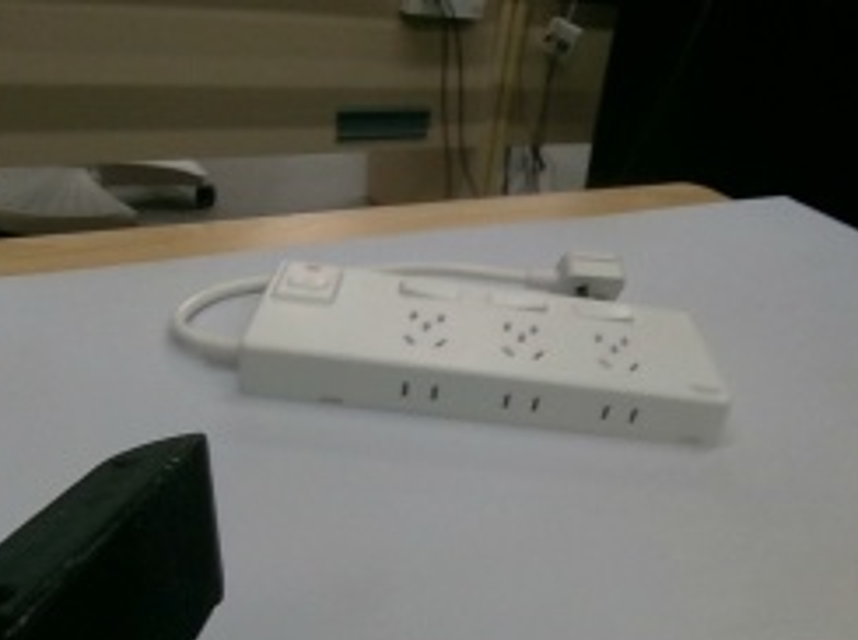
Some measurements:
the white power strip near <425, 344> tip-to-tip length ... 20.9 cm.
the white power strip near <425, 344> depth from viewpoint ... 33.3 cm.
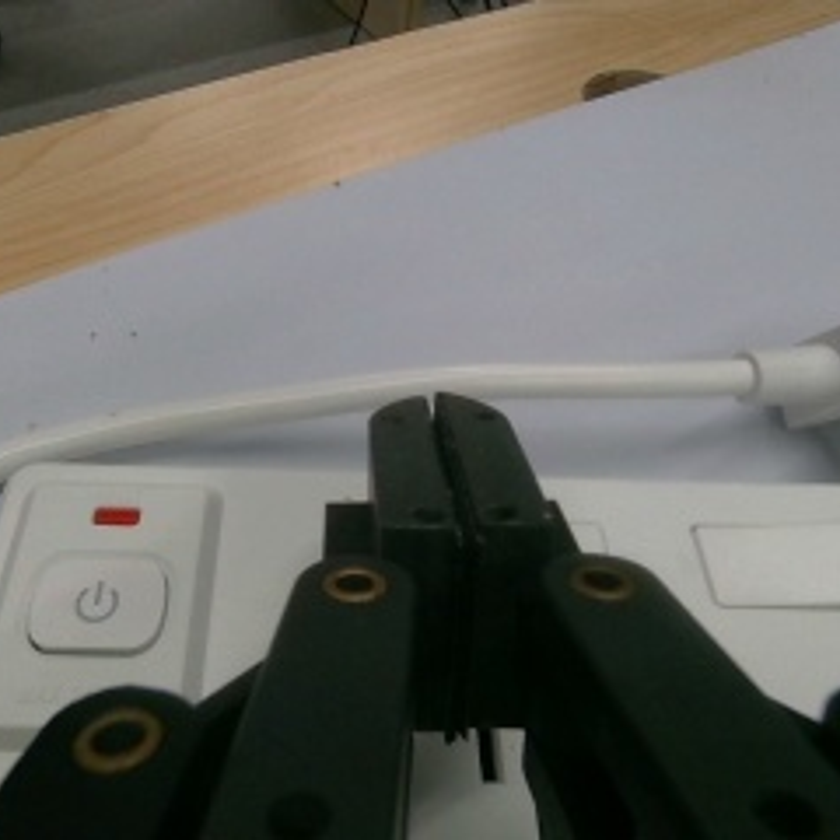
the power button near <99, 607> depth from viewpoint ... 10.2 cm.
